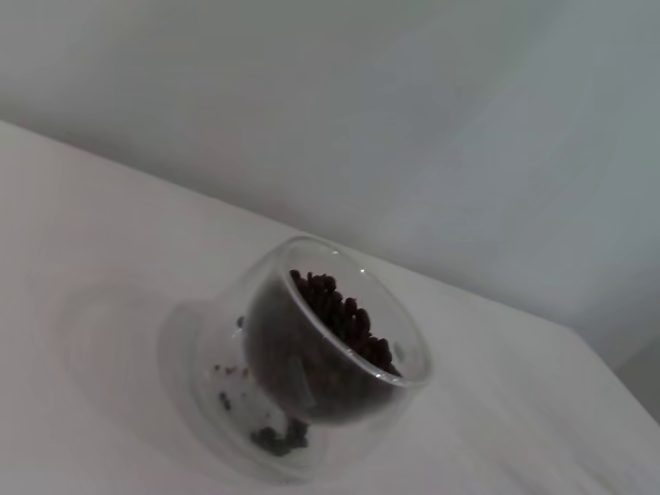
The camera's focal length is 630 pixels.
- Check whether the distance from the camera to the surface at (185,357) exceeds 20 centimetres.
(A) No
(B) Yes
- (B)
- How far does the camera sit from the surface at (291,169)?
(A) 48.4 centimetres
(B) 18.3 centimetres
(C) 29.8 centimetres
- (A)
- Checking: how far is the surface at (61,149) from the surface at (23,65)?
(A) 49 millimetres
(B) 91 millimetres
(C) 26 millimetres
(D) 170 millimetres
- (A)
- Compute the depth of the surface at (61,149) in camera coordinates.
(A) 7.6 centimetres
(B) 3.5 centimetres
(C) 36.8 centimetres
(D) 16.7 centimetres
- (C)
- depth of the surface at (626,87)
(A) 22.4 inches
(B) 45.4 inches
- (A)
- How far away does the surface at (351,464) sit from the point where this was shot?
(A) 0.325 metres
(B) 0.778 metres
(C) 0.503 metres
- (A)
